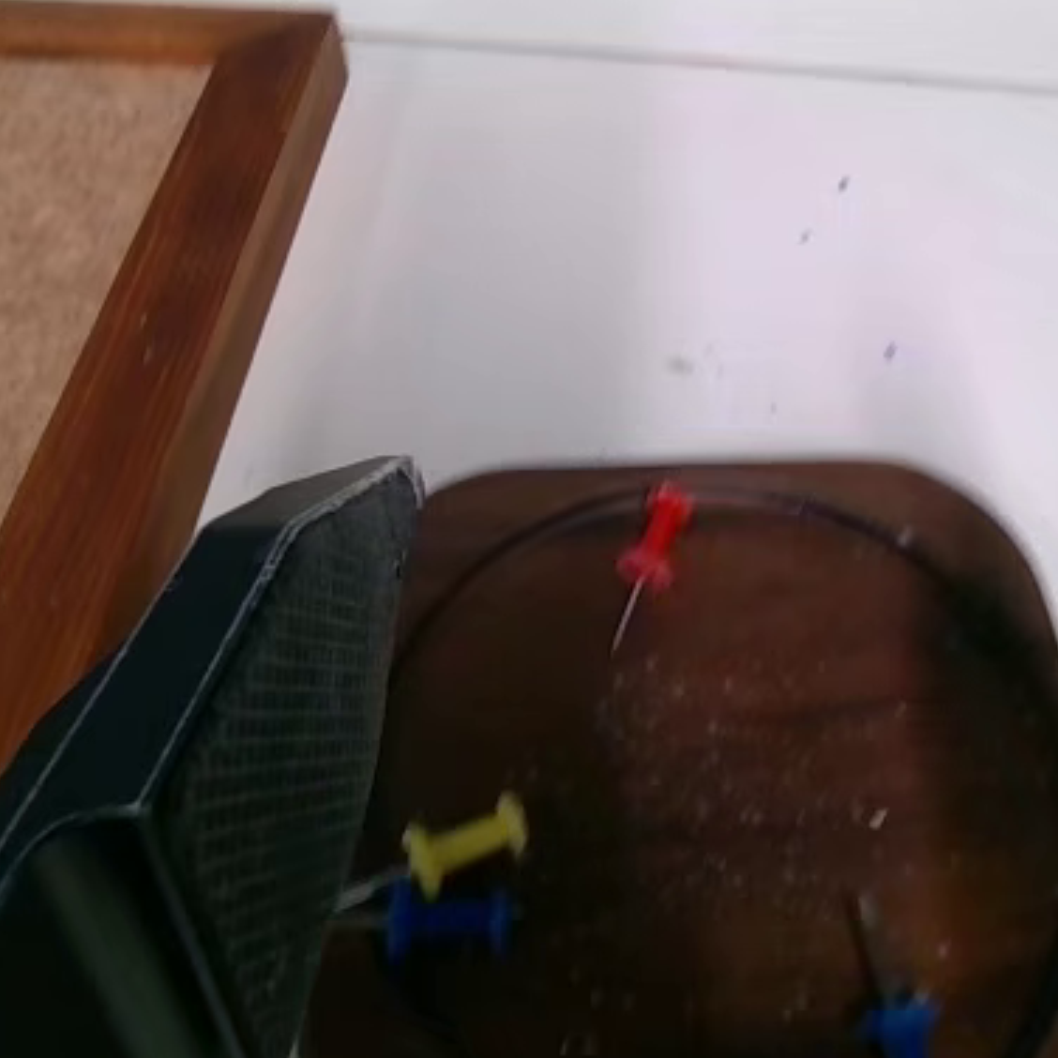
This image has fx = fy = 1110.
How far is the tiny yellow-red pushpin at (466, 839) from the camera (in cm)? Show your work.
Physical size: about 1.5 cm
Opposite edges: (409, 868), (522, 811)
Apparent size = sqrt((522 - 409)^2 + (868 - 811)^2) = 127 px
Depth = focal length * physical size / apparent size = 1110 * 1.5 / 127 = 13.1 cm
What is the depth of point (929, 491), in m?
0.172
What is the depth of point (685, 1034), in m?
0.127
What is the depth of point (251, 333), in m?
0.185
